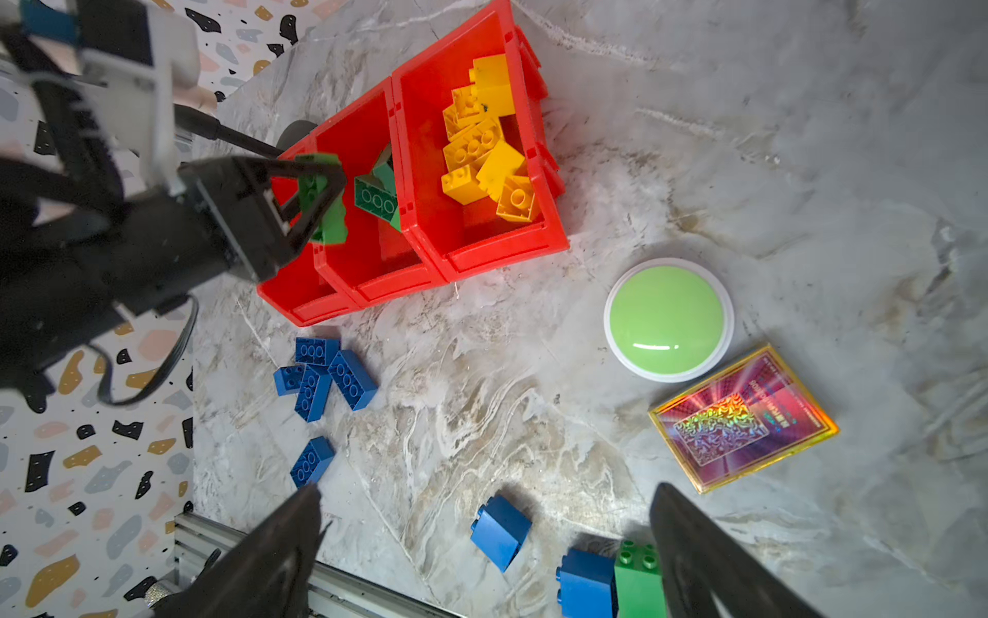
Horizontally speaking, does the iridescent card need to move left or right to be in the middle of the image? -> left
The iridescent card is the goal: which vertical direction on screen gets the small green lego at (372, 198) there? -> down
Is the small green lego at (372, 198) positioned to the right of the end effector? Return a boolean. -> false
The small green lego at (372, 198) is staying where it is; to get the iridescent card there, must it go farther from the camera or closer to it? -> farther
